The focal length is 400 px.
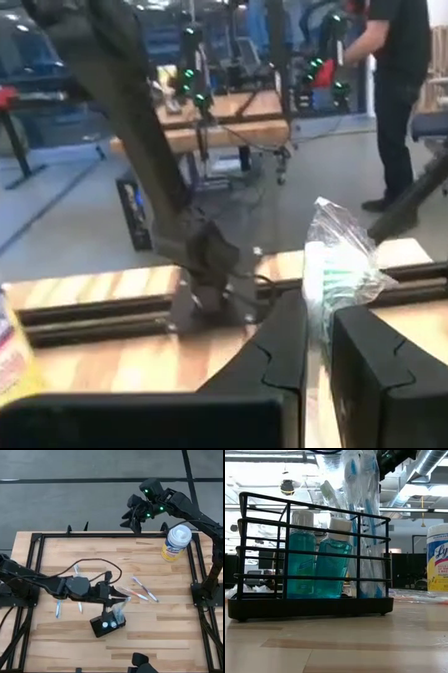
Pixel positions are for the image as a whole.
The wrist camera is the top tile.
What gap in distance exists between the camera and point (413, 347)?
0.221ft

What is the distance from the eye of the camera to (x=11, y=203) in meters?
3.85

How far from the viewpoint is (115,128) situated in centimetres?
44.3

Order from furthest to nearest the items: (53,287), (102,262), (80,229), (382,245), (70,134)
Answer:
(70,134), (80,229), (102,262), (53,287), (382,245)

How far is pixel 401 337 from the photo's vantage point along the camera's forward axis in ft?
0.24

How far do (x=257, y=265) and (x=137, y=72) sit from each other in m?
0.38

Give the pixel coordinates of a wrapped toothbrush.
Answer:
[337, 267]

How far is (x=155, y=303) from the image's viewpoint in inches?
24.91

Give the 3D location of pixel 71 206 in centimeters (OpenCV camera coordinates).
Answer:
(-125.5, -15.0, 356.3)

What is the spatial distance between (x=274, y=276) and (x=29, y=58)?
14.717 feet

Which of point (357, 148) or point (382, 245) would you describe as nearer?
point (382, 245)

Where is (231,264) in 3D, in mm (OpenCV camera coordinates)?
(13, 56, 566)

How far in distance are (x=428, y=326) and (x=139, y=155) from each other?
1.389ft

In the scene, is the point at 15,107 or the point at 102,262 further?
the point at 15,107

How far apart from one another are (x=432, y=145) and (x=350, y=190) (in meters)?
0.71

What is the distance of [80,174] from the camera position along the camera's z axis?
4334mm

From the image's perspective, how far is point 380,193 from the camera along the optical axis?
9.370 ft

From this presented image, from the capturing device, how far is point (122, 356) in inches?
22.16
